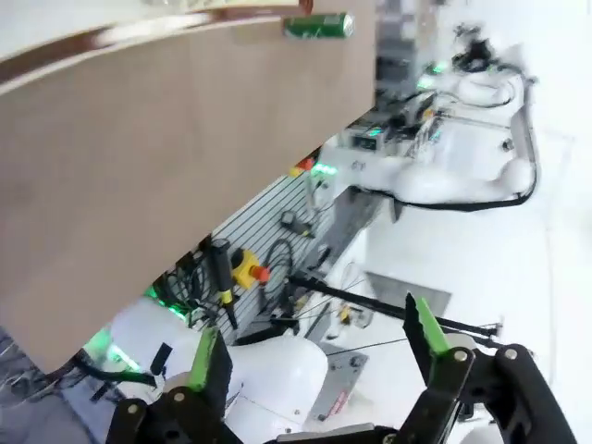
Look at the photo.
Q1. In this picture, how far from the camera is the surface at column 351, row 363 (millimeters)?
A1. Around 1274 mm.

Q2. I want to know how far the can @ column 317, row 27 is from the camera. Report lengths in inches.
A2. Around 21.3 in.

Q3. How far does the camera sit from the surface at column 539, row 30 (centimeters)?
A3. Around 277.7 cm.

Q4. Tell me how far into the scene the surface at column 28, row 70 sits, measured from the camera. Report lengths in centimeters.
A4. Around 11.1 cm.

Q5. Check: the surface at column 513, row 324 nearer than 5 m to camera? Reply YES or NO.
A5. YES.

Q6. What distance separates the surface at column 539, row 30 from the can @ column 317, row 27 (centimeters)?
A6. Around 422.4 cm.

